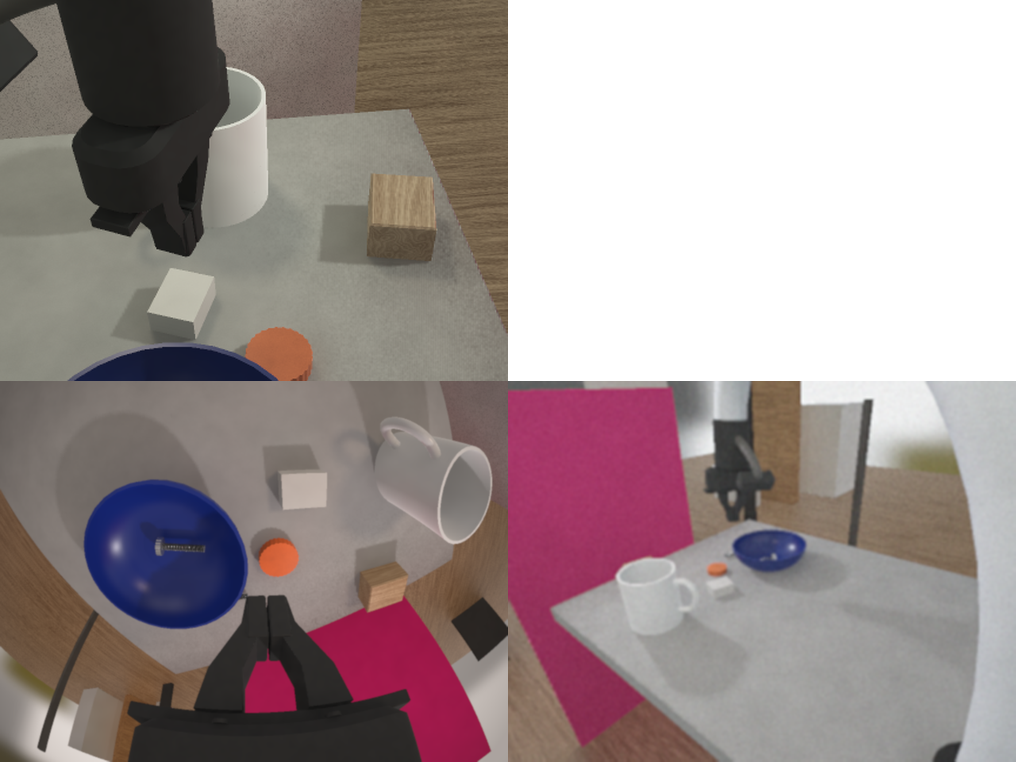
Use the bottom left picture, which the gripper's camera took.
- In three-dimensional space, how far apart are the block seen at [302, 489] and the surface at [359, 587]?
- It's about 0.172 m.
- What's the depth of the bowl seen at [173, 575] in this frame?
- It's about 0.243 m away.
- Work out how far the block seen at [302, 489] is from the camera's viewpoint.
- Around 0.182 m.
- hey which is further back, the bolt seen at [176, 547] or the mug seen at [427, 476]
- The bolt, by depth.
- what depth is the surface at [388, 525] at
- Estimated at 0.229 m.
